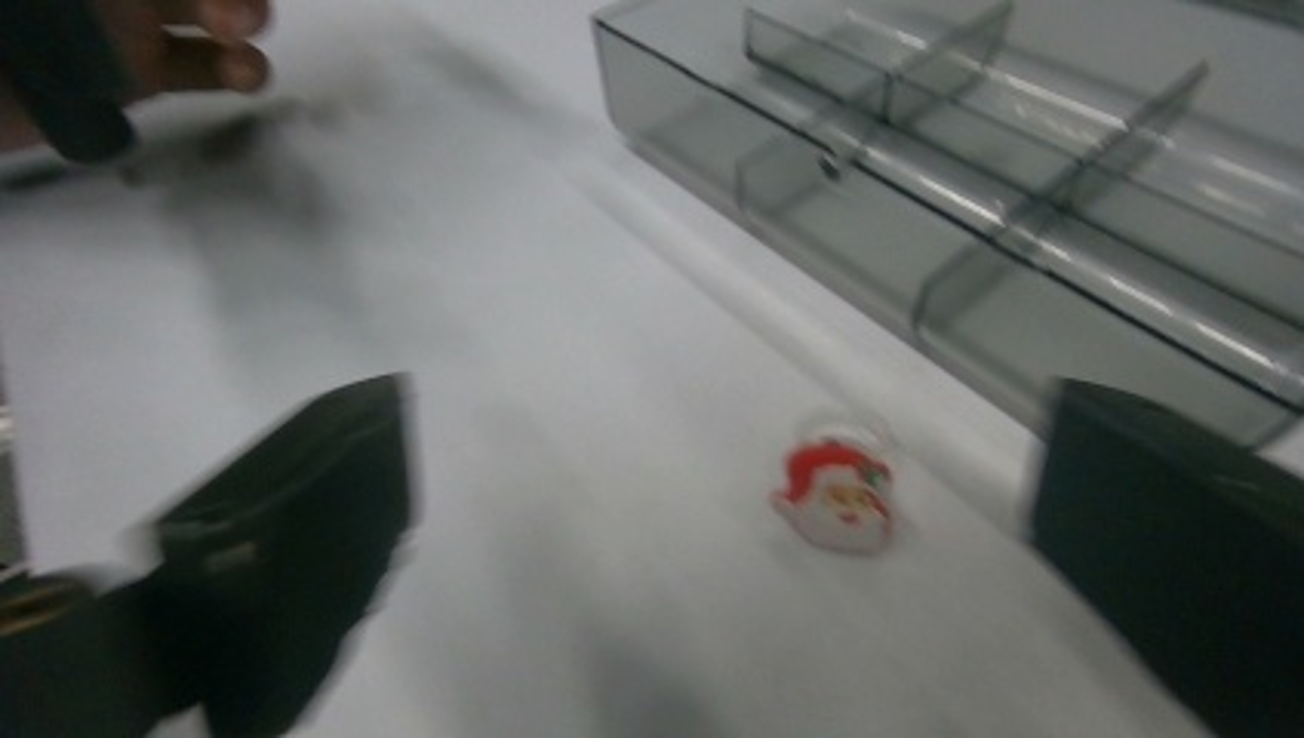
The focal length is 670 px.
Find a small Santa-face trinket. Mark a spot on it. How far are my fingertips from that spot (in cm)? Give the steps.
Where the fingertips would meet: pixel (703, 407), depth ≈ 11.2 cm
Small Santa-face trinket: pixel (834, 508), depth ≈ 12.8 cm
Ahead = object depth - fingertip depth = 12.8 - 11.2 = 1.6 cm
Right of the fingertips ≈ 2.6 cm
Down from the fingertips ≈ 2.0 cm
Straight-line distance = sqrt(ahead^2 + right^2 + down^2) = sqrt(1.6^2 + 2.6^2 + 2.0^2) = 3.6 cm
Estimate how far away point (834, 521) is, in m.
0.130
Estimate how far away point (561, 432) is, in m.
0.160
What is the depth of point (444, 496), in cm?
15.3
